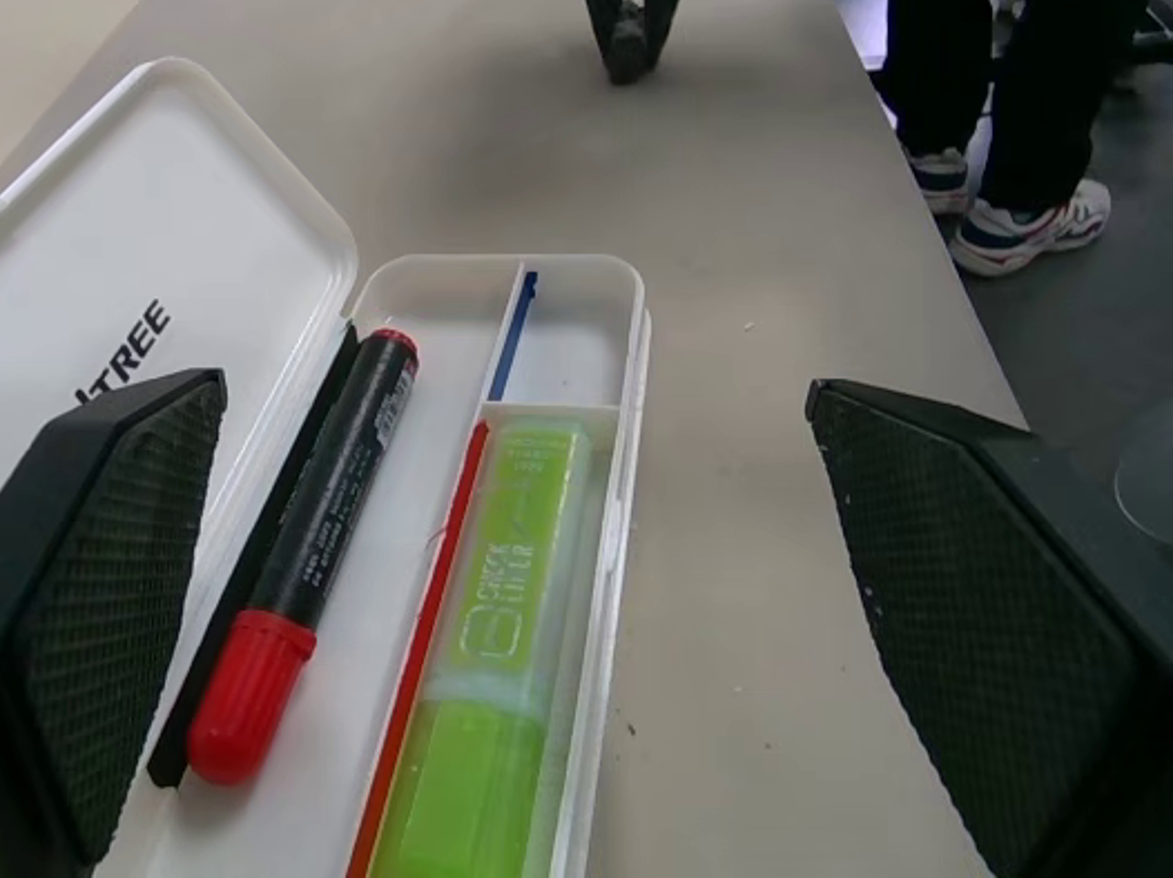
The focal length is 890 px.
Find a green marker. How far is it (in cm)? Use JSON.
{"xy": [467, 776], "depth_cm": 16.7}
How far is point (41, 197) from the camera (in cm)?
19.8
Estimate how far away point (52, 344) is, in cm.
19.2
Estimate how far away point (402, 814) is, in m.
0.17
